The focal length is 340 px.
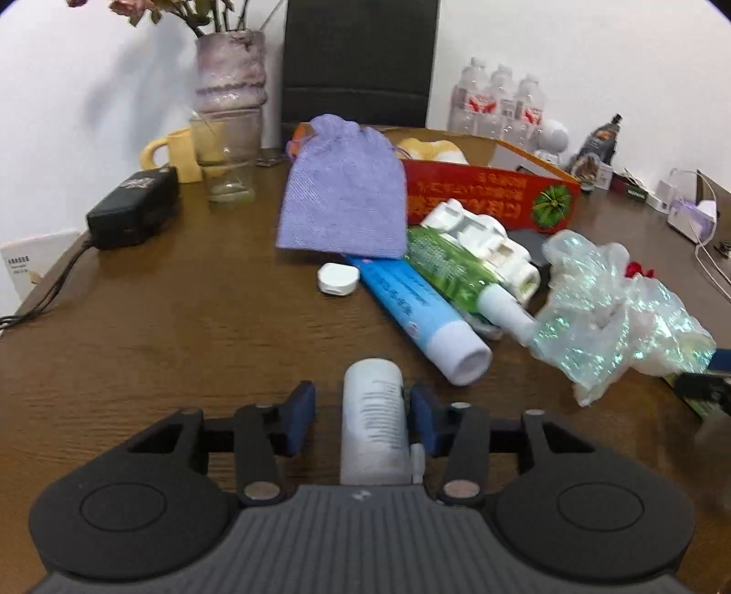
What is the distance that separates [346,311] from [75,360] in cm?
19.3

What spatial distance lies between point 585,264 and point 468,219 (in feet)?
0.304

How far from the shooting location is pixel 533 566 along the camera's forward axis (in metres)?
0.037

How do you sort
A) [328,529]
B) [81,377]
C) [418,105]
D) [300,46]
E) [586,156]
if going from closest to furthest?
[328,529] → [81,377] → [300,46] → [418,105] → [586,156]

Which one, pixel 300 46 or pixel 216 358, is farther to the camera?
pixel 300 46

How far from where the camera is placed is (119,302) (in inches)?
8.42

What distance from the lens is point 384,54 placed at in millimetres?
449

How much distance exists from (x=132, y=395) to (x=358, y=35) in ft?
1.881

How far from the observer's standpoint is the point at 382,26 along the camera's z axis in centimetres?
41.7

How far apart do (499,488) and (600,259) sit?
0.561ft

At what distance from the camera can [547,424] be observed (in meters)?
0.083

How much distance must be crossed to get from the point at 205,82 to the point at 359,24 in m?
0.271

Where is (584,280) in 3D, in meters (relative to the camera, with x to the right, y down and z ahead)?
(0.143, -0.017, 0.187)

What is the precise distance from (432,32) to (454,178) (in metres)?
0.357

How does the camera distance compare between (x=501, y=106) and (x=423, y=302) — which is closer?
(x=423, y=302)

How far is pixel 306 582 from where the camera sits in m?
0.036

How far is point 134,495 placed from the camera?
4.8 cm

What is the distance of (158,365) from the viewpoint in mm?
173

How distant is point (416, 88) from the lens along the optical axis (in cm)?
49.0

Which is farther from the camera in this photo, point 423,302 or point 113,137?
point 113,137

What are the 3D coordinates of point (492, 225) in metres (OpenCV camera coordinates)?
(0.091, -0.057, 0.224)

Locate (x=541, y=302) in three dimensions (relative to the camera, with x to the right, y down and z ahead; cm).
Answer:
(14.2, -0.4, 24.6)

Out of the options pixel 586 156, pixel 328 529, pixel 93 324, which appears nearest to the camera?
pixel 328 529
